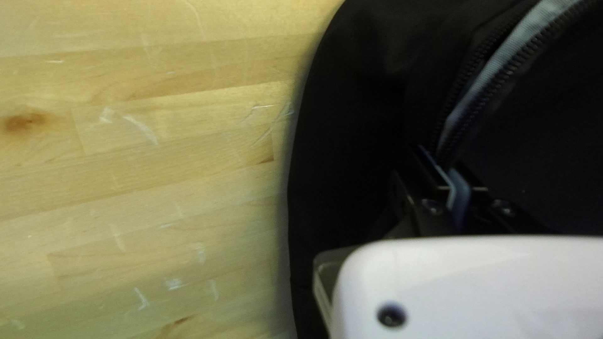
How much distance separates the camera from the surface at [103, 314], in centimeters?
Around 22 cm.
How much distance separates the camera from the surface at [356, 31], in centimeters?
Around 19 cm.
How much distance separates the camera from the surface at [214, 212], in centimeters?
Around 23 cm.
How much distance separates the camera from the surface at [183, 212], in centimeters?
Around 22 cm.
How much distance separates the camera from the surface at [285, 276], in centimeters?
Around 28 cm.
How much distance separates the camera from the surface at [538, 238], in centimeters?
Around 8 cm.
